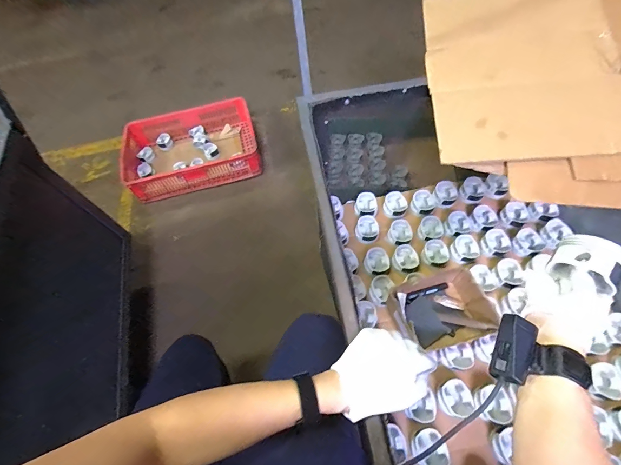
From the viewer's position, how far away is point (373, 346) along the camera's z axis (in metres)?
0.40

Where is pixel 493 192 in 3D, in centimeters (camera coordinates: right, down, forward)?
(58.5, -12.7, 96.5)

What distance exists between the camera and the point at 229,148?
1561 millimetres

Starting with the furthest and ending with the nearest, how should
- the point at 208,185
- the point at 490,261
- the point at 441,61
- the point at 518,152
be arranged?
the point at 208,185 → the point at 490,261 → the point at 441,61 → the point at 518,152

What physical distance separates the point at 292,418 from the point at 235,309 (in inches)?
40.74

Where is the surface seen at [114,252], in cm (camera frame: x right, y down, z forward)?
(-57.3, 5.8, 88.2)

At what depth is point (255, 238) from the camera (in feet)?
4.51

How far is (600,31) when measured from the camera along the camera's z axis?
2.103ft

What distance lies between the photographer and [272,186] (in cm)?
139.1

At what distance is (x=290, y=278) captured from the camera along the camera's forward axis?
137.6 cm

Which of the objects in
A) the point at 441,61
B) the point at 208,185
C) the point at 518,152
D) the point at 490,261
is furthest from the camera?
the point at 208,185

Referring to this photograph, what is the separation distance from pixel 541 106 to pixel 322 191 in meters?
0.49

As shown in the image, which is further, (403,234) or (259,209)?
(259,209)

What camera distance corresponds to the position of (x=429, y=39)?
0.72 meters

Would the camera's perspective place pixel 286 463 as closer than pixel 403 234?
Yes

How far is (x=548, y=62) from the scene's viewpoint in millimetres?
649

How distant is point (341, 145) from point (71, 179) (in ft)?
4.21

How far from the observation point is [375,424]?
1.251 ft

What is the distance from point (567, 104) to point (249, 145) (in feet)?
4.13

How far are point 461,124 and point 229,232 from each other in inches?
40.57

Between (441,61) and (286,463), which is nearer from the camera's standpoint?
(286,463)

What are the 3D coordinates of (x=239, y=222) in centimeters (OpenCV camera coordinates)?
(-32.5, -4.6, 137.8)

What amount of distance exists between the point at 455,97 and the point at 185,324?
4.033 feet
